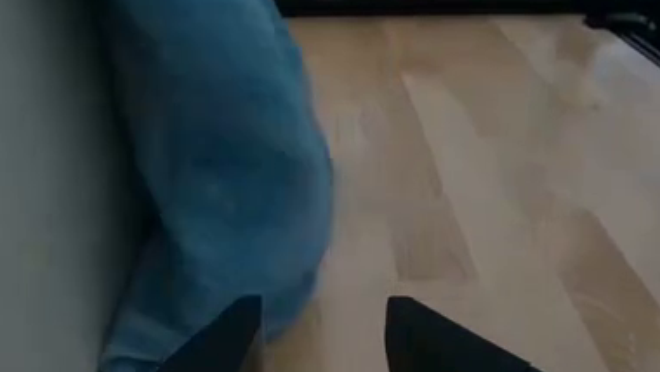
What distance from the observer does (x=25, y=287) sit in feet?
0.546

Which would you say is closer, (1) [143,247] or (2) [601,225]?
(1) [143,247]

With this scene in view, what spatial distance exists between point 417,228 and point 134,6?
0.216 m

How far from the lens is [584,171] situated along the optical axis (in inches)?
15.96

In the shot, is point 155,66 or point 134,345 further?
point 134,345

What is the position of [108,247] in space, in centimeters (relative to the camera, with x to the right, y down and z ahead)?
(-9.8, 2.7, 23.9)

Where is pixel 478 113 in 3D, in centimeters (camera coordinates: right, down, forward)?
(11.9, -5.8, 47.6)

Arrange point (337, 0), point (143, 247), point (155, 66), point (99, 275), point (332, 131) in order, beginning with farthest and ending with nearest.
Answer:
point (337, 0), point (332, 131), point (143, 247), point (99, 275), point (155, 66)

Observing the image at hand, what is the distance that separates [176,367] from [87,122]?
16.9 centimetres

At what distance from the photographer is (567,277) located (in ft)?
1.020

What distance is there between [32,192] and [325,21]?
0.544 m

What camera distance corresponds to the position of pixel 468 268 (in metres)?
0.314

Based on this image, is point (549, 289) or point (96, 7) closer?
point (96, 7)

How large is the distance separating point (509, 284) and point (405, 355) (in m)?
0.227

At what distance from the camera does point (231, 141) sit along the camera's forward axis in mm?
204

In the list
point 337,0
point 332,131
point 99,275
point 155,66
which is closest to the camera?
point 155,66

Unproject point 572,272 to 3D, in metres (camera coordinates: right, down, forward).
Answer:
(0.131, 0.047, 0.315)

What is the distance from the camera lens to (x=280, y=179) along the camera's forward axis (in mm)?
211

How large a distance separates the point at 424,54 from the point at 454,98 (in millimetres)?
106

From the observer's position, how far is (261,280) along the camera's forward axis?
0.226 m

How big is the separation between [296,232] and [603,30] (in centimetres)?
57.4

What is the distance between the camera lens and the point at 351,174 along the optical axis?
1.284 feet

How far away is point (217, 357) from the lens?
0.248ft
